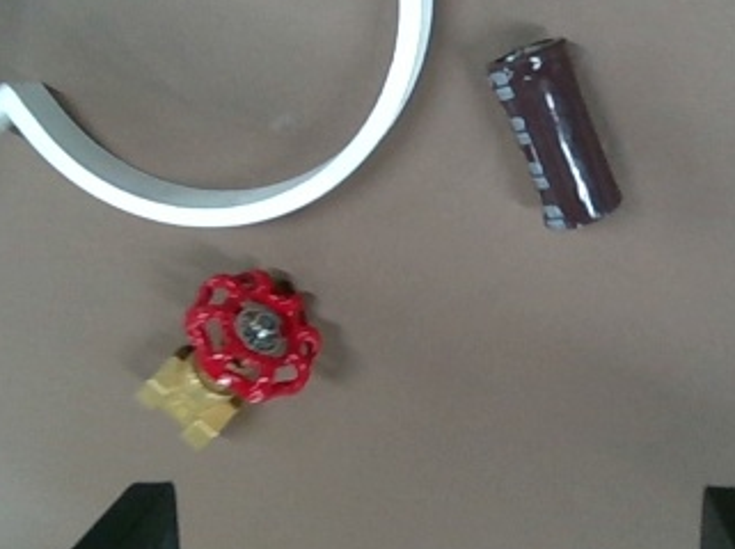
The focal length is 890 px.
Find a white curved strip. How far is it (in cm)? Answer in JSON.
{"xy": [26, 108], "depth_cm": 31.1}
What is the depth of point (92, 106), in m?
0.334
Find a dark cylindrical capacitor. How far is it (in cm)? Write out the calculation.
Position in the image: (536, 85)
Edges: (522, 46), (585, 223)
Apparent span = sqrt((585 - 522)^2 + (223 - 46)^2) = 188 px
Physical span ≈ 6.4 cm
Depth = focal length * physical span / apparent span = 890 * 6.4 / 188 = 30.3 cm
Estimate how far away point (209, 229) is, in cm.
34.5
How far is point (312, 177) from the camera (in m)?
0.315
